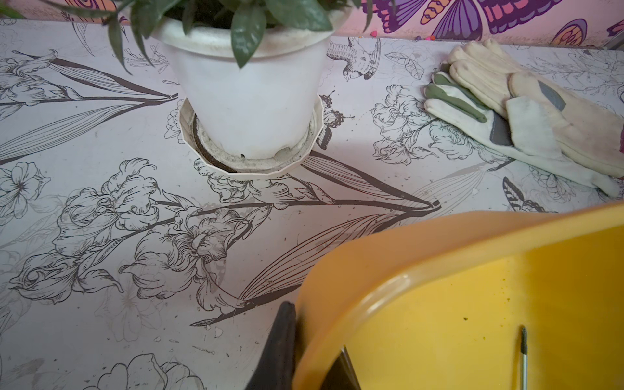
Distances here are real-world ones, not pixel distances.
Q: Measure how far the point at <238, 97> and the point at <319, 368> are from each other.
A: 162 millimeters.
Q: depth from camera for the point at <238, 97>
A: 164 millimeters.
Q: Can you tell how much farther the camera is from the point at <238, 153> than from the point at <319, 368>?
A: 181 millimeters.
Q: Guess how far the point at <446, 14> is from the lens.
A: 377 millimeters.
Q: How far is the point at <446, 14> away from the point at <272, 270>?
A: 483 millimeters.
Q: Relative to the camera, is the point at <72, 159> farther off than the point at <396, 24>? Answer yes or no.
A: No.
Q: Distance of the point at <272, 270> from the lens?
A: 208 millimeters.
